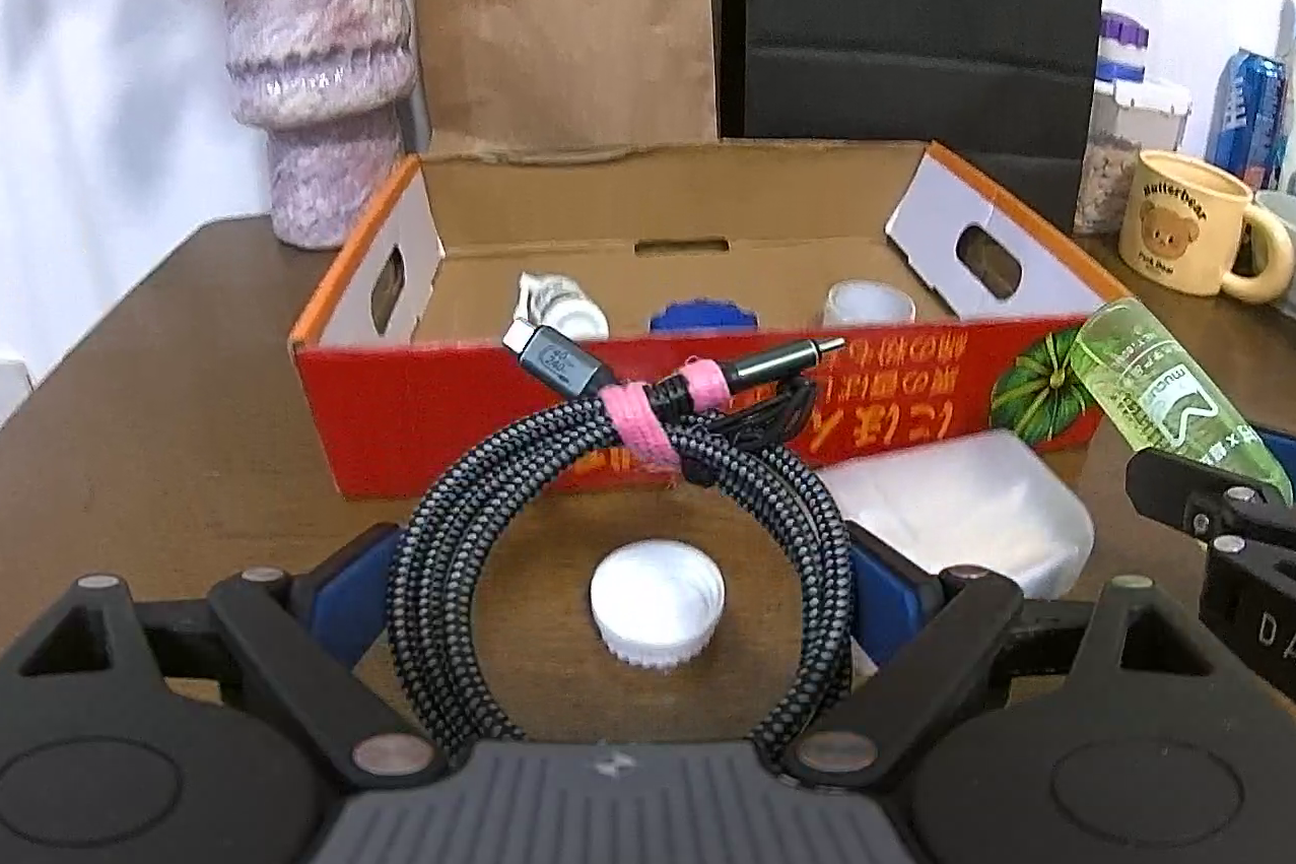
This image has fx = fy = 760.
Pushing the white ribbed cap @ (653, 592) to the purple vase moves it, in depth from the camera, farther
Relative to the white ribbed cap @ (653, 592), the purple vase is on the left in the image.
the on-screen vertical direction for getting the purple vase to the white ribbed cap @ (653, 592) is down
